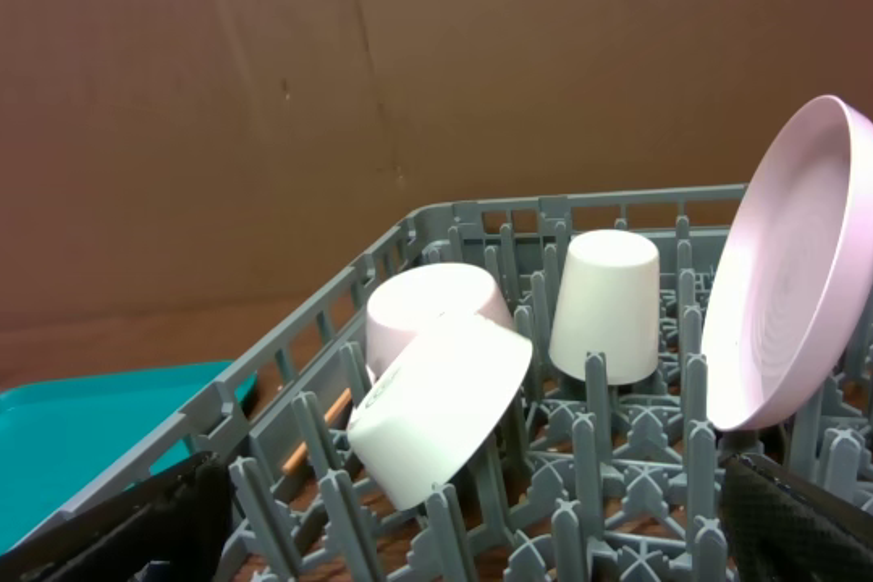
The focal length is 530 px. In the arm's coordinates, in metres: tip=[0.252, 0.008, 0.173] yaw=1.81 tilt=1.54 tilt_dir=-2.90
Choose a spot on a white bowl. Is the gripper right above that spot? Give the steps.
White bowl: at (427, 414)
Spot straight below the gripper: below the image
Offset right in the image ≈ -0.036 m
Offset up in the image ≈ 0.125 m
Image right, in the arm's axes = (cos(yaw), sin(yaw)) = (cos(1.81), sin(1.81)) = (-0.237, 0.972)
Image up, in the arm's axes = (-sin(yaw), cos(yaw)) = (-0.972, -0.237)
Move = offset right × image right + offset up × image up = -0.036 × (-0.237, 0.972) + 0.125 × (-0.972, -0.237) = (-0.113, -0.065) m
Target = tip + move = (0.252, 0.008) + (-0.113, -0.065) = (0.139, -0.057) m
Length of the move = √((-0.113)² + (-0.065)²) = 0.130 m
Lined up (within 0.02 m)? 0.130 ≥ 0.02, so no
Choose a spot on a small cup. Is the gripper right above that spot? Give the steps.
Small cup: at (607, 307)
Spot straight below the gripper: below the image
Offset right in the image ≈ 0.066 m
Offset up in the image ≈ 0.213 m
Image right, in the arm's axes = (cos(yaw), sin(yaw)) = (cos(1.81), sin(1.81)) = (-0.237, 0.972)
Image up, in the arm's axes = (-sin(yaw), cos(yaw)) = (-0.972, -0.237)
Move = offset right × image right + offset up × image up = 0.066 × (-0.237, 0.972) + 0.213 × (-0.972, -0.237) = (-0.223, 0.014) m
Target = tip + move = (0.252, 0.008) + (-0.223, 0.014) = (0.029, 0.022) m
Length of the move = √((-0.223)² + 0.014²) = 0.223 m
Lined up (within 0.02 m)? 0.223 ≥ 0.02, so no
